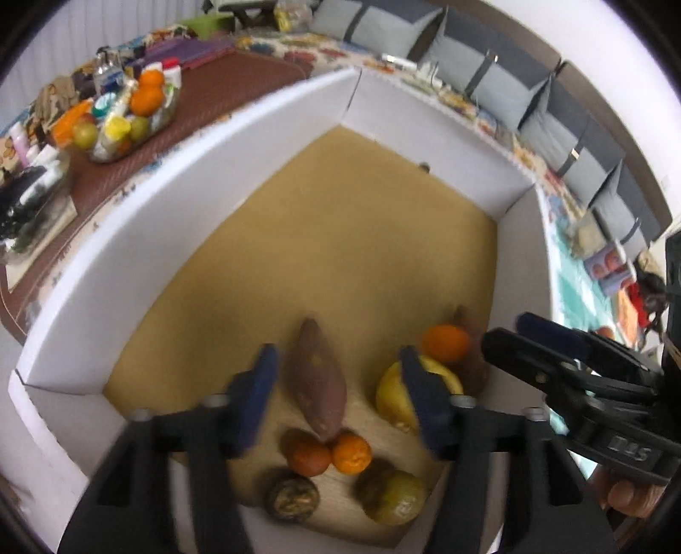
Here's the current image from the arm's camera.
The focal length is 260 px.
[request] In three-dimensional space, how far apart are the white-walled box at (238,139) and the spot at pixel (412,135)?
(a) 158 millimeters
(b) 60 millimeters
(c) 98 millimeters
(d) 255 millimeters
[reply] (d)
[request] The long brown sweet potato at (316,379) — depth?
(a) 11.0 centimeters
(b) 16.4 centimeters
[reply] (b)
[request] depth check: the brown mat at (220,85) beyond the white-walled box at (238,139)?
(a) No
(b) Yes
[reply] (b)
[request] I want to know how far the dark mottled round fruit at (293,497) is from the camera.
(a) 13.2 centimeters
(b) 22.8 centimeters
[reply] (a)
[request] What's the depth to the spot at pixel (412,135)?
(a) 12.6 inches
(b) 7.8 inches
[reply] (a)
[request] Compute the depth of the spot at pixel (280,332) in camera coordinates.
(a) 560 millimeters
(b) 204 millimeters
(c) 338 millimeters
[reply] (b)
